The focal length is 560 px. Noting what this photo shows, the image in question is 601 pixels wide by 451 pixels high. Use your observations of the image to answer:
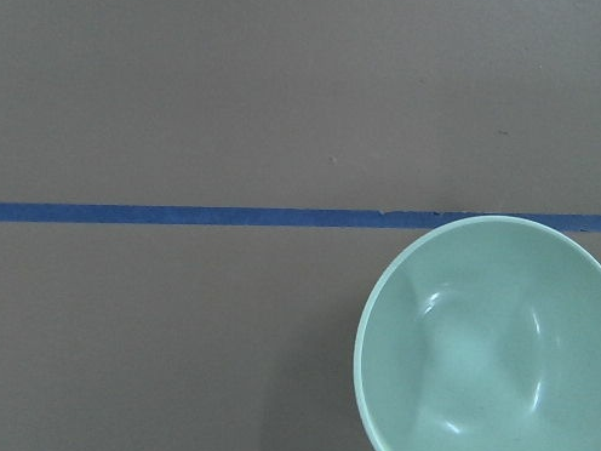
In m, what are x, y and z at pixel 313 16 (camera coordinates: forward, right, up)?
(0.314, 0.007, 0.118)

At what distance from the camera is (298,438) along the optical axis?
292 millimetres

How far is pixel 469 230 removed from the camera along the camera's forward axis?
0.898 ft

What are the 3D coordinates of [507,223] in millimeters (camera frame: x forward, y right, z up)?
(271, 100, 1)

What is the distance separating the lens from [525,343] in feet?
0.979

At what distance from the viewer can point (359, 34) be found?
315 millimetres

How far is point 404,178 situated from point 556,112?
0.100 meters

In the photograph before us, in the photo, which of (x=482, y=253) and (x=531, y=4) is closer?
(x=482, y=253)

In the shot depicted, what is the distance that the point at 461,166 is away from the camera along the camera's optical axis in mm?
312

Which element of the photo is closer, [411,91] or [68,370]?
[68,370]

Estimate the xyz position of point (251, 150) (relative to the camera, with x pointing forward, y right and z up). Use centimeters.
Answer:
(30.4, -2.6, 4.0)

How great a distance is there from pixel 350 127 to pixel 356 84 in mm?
25

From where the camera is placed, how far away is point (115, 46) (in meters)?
0.304

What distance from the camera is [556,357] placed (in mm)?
292

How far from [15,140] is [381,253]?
0.200m

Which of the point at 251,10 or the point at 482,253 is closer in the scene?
the point at 482,253

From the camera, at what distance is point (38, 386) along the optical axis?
284 mm

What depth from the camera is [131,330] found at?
29.0cm

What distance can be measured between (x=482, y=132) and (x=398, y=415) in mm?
161

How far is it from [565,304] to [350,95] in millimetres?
158

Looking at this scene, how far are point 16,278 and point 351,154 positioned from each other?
7.23 inches
